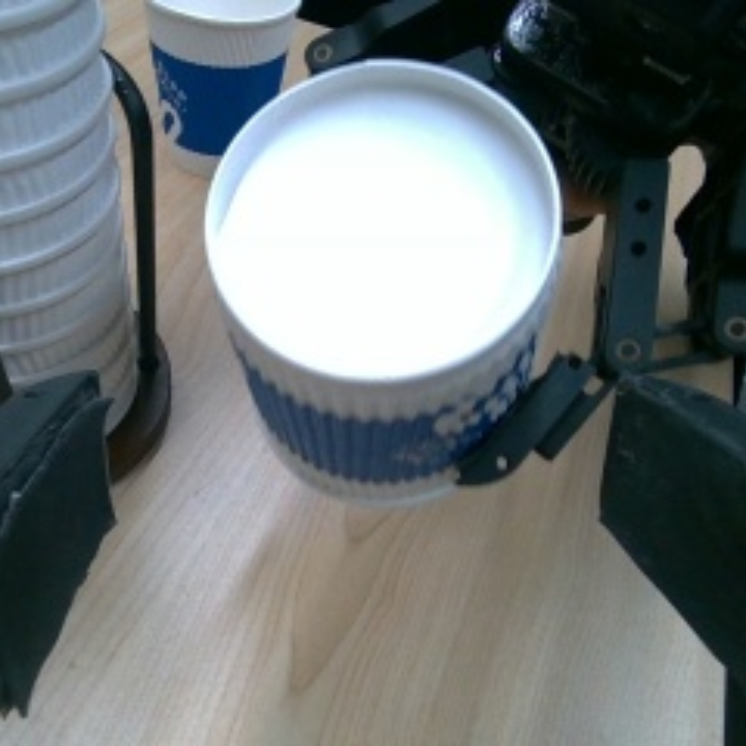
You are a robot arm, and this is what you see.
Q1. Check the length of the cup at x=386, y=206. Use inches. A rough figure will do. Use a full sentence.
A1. The length of the cup at x=386, y=206 is about 4 inches.

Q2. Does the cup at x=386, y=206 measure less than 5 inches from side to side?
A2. Yes.

